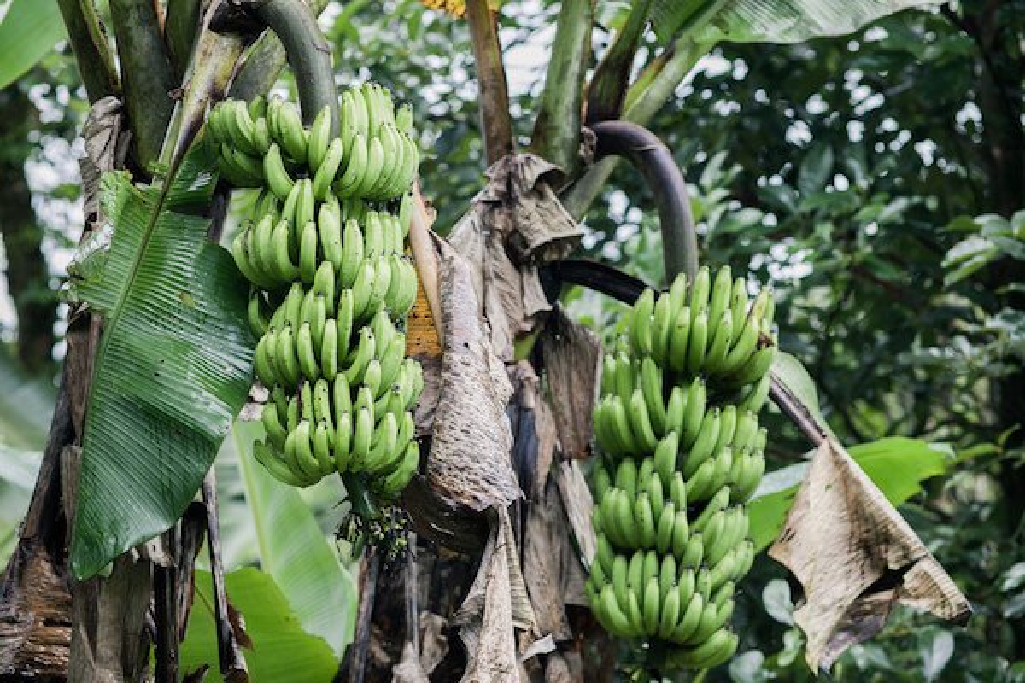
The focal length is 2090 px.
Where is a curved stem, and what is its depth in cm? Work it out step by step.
Position in the image: (660, 188)
Edge pixels: (622, 122), (696, 274)
Size in the image = √((696 − 622)² + (274 − 122)²) = 169 px
Physical size ≈ 34.2 cm
Depth = focal length × physical size ÷ size in the image = 2090 × 34.2 ÷ 169 = 422.9 cm
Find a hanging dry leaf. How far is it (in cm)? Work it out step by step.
Position in the image: (468, 403)
Edge pixels: (445, 243), (479, 509)
Size in the image = √((479 − 445)² + (509 − 243)²) = 268 px
Physical size ≈ 46.1 cm
Depth = focal length × physical size ÷ size in the image = 2090 × 46.1 ÷ 268 = 359.5 cm
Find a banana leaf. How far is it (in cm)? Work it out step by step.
Position in the image: (154, 361)
Edge pixels: (127, 548), (195, 145)
Size in the image = √((195 − 127)² + (548 − 145)²) = 409 px
Physical size ≈ 71.2 cm
Depth = focal length × physical size ÷ size in the image = 2090 × 71.2 ÷ 409 = 363.8 cm
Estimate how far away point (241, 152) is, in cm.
358.9
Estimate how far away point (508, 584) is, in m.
3.619
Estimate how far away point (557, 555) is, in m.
4.184
